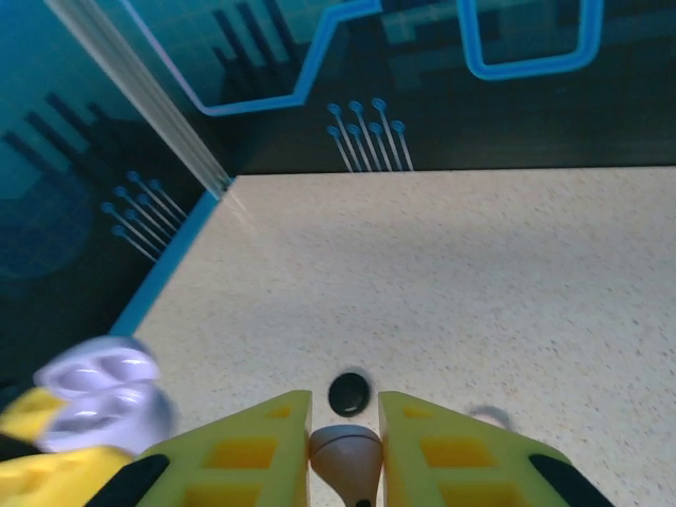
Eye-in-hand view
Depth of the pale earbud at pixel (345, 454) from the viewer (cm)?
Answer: Approximately 8.6 cm.
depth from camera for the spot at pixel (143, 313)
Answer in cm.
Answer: Around 71.4 cm.
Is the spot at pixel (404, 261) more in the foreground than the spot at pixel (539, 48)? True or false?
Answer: False
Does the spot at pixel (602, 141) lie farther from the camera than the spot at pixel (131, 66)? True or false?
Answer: False
